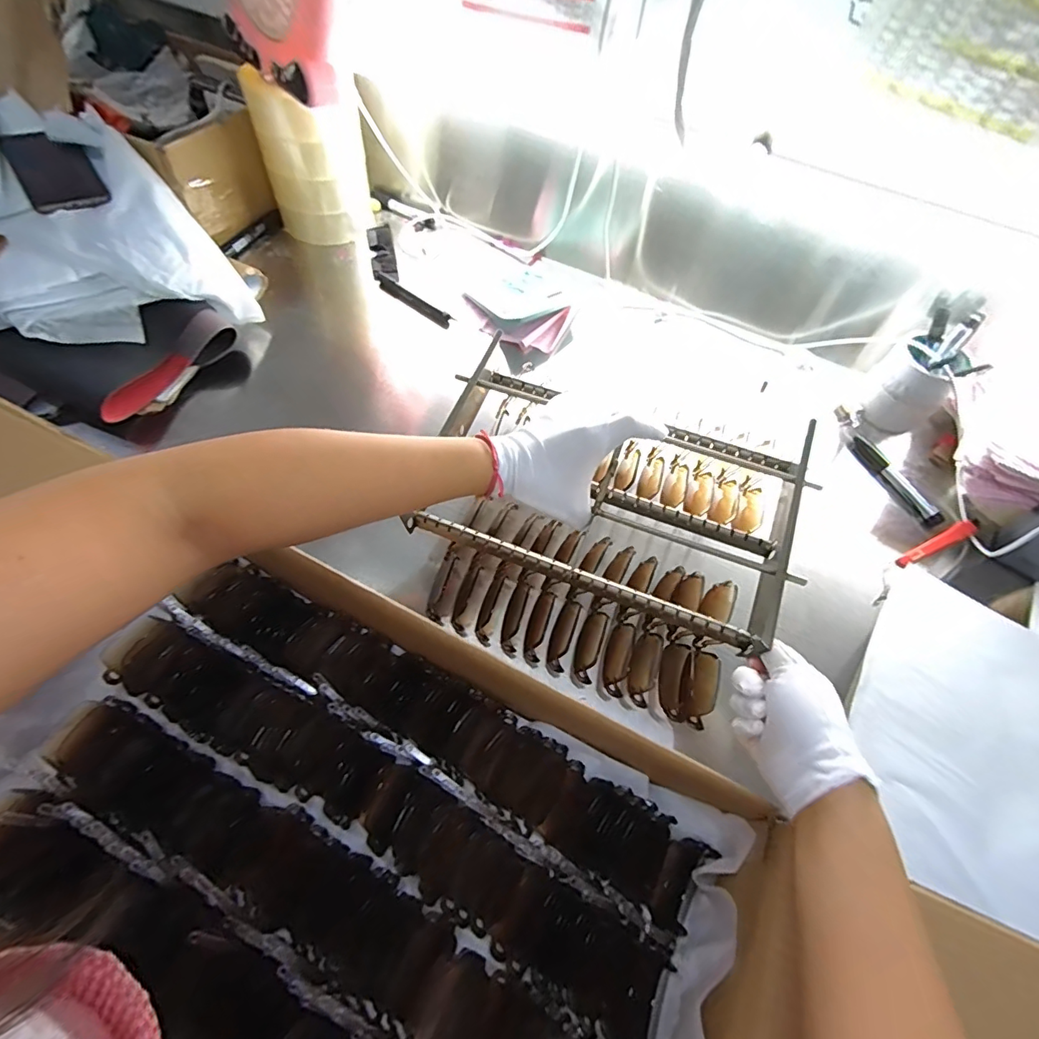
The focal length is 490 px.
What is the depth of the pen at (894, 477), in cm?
59.6
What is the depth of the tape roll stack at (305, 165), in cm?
68.9
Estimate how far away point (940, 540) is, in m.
0.55
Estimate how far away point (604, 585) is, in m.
0.40
